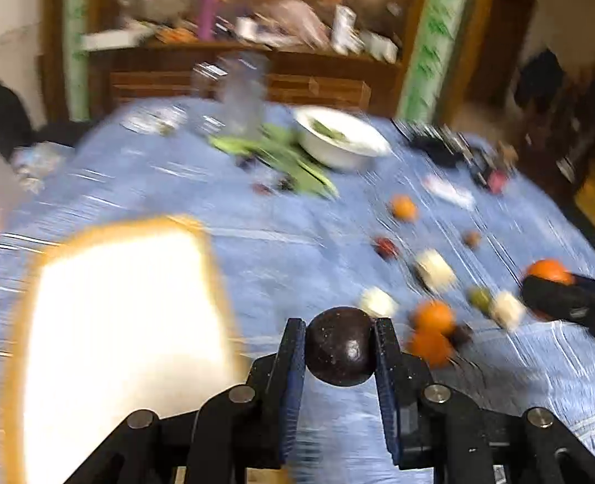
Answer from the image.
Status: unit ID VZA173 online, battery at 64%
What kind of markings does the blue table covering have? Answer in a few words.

Pale, whitish streaks and line patterns

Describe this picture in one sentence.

A black gripper holds a dark, round, shiny object above a table with a blue patterned cloth, where a white tray with a yellowish rim, a white bowl and various small fruit-like items are laid out.

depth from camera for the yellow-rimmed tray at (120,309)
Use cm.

28.3

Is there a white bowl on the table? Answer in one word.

Yes

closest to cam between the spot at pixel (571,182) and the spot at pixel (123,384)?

spot at pixel (123,384)

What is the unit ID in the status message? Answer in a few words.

VZA173

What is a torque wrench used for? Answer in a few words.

Tightening bolts to a set torque

